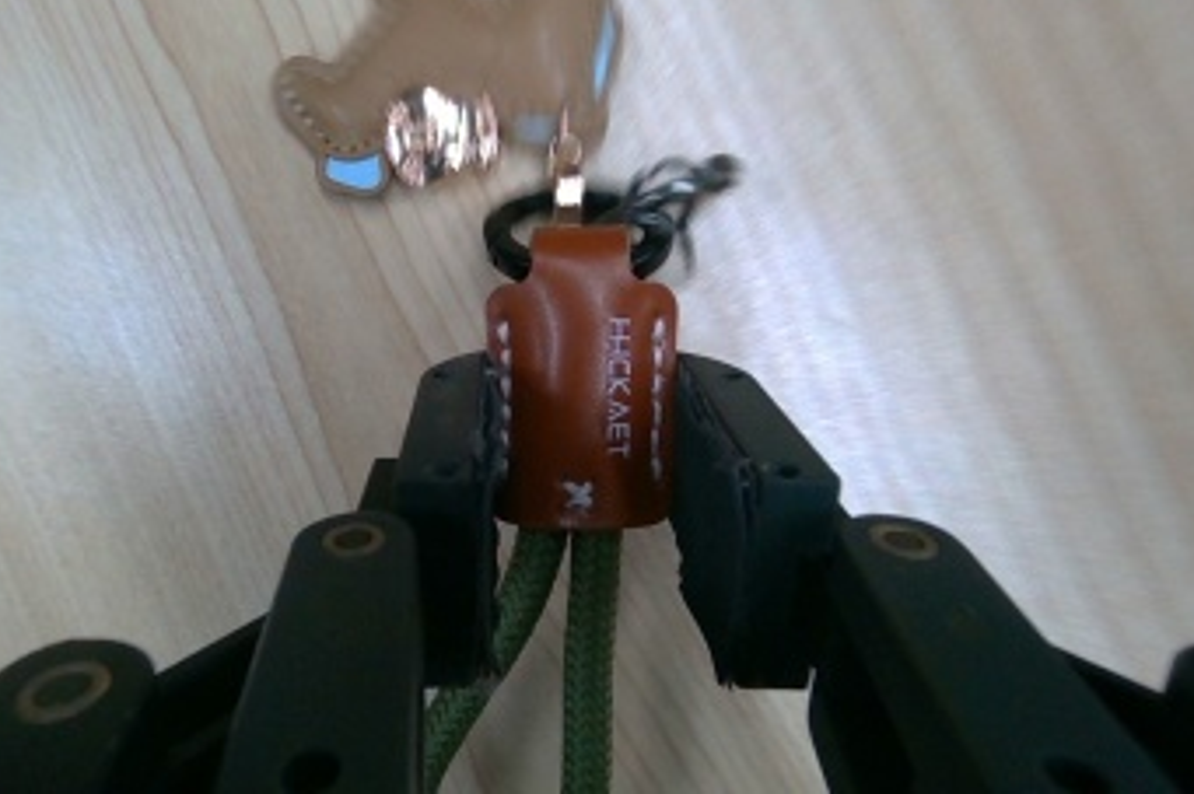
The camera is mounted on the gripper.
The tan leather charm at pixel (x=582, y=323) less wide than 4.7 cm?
yes
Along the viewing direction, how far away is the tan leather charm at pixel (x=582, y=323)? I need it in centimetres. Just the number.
8.8
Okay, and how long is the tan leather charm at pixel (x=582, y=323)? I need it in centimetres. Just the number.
3.5
